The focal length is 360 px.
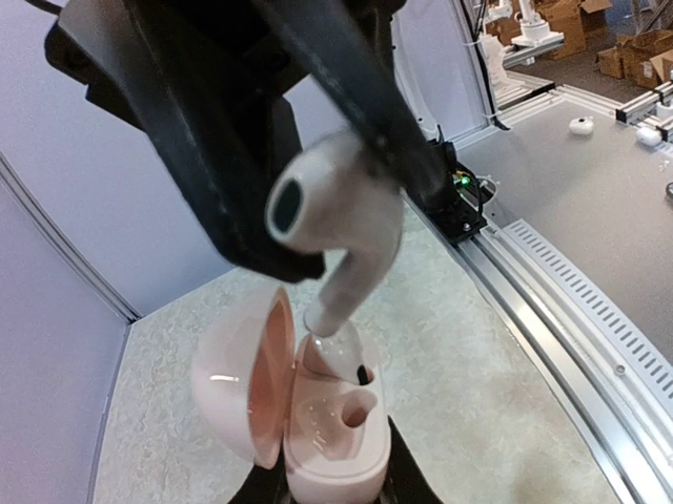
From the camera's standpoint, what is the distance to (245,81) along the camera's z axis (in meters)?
0.09

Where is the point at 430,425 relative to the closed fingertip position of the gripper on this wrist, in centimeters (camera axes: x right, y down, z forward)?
(10.3, 13.8, 24.8)

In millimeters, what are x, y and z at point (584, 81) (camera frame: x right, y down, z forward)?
(2128, -1411, 2302)

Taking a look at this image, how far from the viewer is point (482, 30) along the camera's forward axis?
2.041 feet

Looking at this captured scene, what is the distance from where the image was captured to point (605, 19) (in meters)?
2.76

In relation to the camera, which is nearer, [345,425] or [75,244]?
[345,425]

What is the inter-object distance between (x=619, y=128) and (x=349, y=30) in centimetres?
80.1

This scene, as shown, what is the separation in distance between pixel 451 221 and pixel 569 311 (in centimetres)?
24.6

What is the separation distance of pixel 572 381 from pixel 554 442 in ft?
0.23

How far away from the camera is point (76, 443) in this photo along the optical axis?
481mm

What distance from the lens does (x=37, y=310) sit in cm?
55.0

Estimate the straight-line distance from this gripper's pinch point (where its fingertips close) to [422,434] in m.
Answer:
0.30

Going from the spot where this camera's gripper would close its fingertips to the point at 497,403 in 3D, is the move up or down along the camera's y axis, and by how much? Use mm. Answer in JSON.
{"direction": "down", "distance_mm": 112}

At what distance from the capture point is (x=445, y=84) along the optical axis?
0.69 meters

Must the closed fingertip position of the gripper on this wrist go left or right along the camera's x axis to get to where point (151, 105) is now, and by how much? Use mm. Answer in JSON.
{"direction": "left", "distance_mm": 26}

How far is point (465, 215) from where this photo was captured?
0.55 m

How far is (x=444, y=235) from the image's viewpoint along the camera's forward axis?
0.54 metres

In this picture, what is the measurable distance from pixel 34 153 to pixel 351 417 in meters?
0.86

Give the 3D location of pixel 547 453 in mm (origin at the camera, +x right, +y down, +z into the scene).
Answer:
(204, 196, 260)

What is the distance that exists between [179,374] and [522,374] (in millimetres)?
540

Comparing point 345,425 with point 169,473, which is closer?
point 345,425

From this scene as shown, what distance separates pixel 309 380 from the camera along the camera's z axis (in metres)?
0.07

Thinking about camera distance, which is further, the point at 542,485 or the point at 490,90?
the point at 490,90

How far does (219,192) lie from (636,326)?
447mm

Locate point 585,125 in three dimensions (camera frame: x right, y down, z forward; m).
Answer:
(0.503, -0.244, 0.566)

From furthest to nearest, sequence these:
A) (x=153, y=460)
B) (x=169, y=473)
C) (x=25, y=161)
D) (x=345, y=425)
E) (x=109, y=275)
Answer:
(x=109, y=275) > (x=25, y=161) > (x=153, y=460) > (x=169, y=473) > (x=345, y=425)

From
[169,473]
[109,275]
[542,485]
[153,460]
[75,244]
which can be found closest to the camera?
[542,485]
